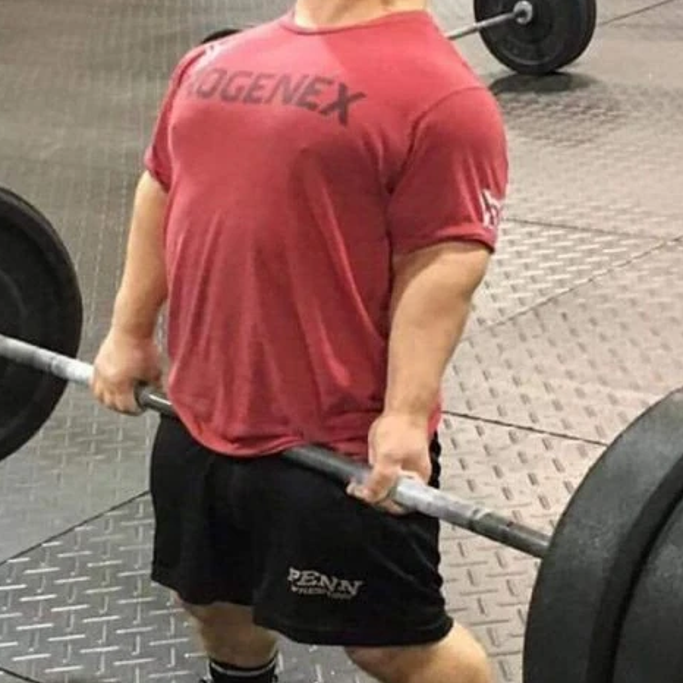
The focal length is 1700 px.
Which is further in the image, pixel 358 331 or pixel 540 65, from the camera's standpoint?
pixel 540 65

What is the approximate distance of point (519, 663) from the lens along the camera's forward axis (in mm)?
1946

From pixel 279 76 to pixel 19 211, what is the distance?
1.86 feet

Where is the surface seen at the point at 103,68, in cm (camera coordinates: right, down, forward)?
(-73, -84, 520)

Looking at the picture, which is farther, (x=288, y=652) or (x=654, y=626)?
(x=288, y=652)

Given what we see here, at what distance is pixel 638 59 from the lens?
15.6ft

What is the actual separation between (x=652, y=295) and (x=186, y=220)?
65.2 inches

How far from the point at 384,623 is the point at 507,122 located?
2875 millimetres

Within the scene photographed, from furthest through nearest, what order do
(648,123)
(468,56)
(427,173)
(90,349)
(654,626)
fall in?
(468,56) > (648,123) > (90,349) > (427,173) > (654,626)

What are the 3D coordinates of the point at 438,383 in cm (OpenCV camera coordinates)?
(8, 4, 145)

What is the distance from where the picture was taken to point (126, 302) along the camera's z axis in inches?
64.0

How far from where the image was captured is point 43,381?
199 centimetres

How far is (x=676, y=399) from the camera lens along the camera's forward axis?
1.28 meters

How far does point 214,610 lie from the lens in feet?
5.51

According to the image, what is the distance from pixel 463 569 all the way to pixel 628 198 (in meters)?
1.60

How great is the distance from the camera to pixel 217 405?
151cm

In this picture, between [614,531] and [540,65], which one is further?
[540,65]

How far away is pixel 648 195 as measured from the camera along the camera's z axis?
3.57 m

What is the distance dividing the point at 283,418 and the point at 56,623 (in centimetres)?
76

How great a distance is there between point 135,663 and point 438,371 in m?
0.75

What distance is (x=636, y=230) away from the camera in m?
3.36

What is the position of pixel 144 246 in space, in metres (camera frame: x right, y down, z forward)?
(-0.19, -0.09, 1.61)

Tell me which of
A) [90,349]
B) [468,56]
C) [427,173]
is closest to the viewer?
[427,173]
